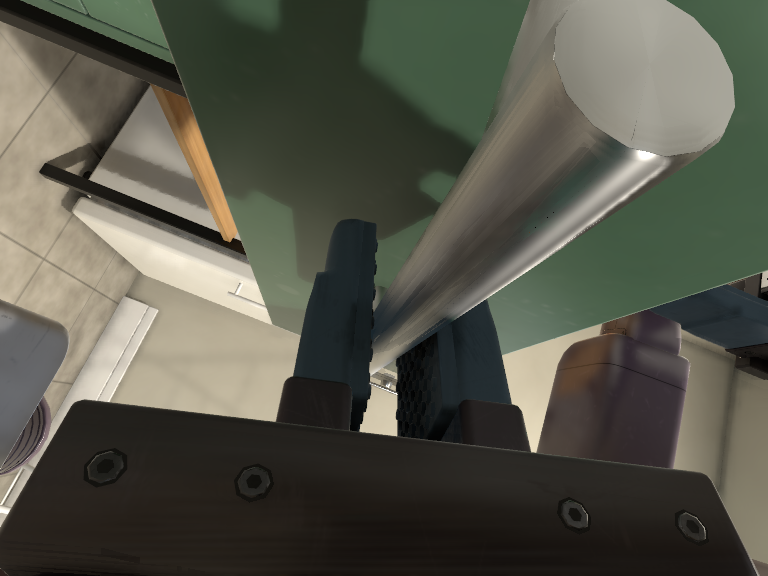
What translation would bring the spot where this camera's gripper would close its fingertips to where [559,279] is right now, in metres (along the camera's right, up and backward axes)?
(0.052, 0.000, -0.009)

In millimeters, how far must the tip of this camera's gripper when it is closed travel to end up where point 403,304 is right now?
61

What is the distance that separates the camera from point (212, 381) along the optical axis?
5.566ft

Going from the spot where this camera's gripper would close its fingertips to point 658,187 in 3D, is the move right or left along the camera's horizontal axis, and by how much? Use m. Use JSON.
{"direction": "right", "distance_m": 0.052}

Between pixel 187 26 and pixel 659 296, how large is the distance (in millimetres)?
133

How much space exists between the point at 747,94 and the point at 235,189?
0.469 ft

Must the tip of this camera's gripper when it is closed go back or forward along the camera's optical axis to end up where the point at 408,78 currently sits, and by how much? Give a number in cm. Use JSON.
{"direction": "back", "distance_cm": 4.4}

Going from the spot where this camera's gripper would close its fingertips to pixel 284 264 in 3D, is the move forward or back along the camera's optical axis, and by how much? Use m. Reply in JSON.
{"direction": "forward", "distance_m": 0.097}

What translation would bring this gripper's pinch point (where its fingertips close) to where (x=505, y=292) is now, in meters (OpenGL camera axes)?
(0.041, -0.004, -0.033)

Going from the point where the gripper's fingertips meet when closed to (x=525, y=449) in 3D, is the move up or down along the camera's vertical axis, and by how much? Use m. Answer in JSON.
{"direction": "down", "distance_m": 0.028}

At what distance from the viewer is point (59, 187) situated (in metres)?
1.175

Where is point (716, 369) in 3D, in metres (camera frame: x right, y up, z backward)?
(1.444, -0.354, -2.030)

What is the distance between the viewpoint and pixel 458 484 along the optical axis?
0.064 m

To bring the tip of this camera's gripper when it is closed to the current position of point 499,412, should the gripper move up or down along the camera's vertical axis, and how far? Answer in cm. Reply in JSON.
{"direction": "down", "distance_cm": 2.4}

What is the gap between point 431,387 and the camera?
3.48 inches

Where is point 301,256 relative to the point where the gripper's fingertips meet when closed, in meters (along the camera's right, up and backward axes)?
(-0.038, 0.012, -0.076)

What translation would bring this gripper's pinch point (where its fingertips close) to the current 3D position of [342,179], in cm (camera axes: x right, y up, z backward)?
(-1.3, 2.8, 0.0)

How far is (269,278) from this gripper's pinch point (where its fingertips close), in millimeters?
149

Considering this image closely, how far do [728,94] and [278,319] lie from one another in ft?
1.212

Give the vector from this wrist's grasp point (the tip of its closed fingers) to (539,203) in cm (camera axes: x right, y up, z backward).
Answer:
(1.0, 0.4, 9.8)
